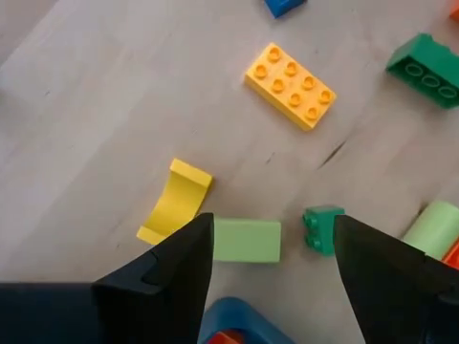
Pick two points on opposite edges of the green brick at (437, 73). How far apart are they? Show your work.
True span ≈ 3.5 cm
Opposite edges: (425, 93), (452, 53)
Span in the image = sqrt((452 - 425)^2 + (93 - 53)^2) = 48 px
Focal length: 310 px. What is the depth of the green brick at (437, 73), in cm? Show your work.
Depth = focal length * true span / span in the image = 310 * 3.5 / 48 = 22.6 cm
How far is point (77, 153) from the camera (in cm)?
23.3
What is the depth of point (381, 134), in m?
0.25
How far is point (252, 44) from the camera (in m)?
0.24
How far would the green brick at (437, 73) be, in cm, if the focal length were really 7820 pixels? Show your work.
Depth = focal length * true span / span in the image = 7820 * 3.5 / 48 = 570.2 cm
